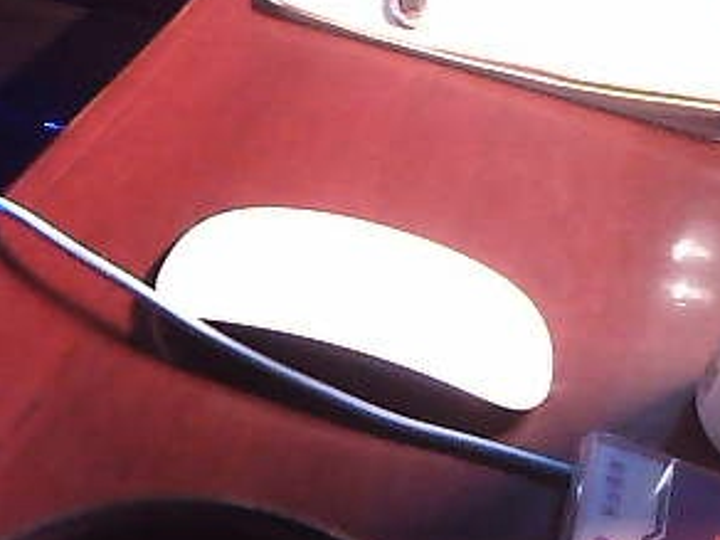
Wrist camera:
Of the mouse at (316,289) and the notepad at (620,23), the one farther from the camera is the notepad.
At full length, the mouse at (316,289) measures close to 115 mm.
